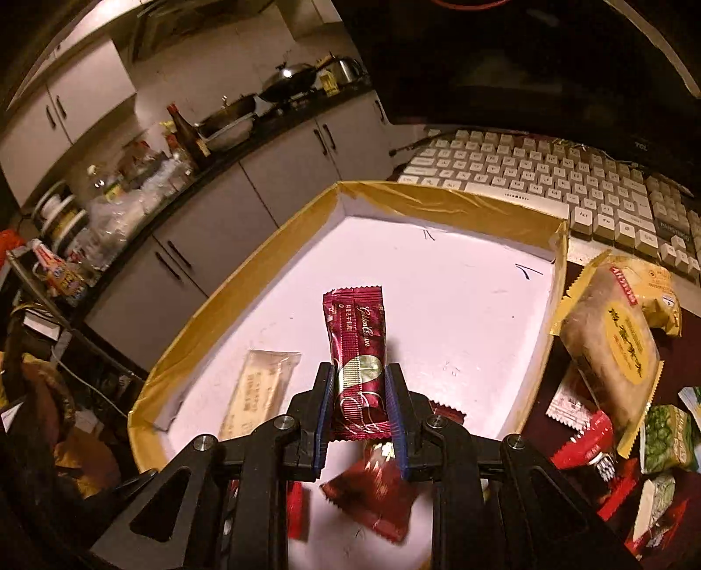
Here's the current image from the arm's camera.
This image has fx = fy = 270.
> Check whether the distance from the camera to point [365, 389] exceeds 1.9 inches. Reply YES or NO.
YES
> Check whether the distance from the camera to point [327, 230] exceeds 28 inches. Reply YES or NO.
NO
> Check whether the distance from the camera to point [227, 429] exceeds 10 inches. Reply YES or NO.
NO
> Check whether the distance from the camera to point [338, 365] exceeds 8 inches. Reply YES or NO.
NO
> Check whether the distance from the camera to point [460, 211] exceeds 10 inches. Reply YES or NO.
NO
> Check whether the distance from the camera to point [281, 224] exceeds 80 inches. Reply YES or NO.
NO
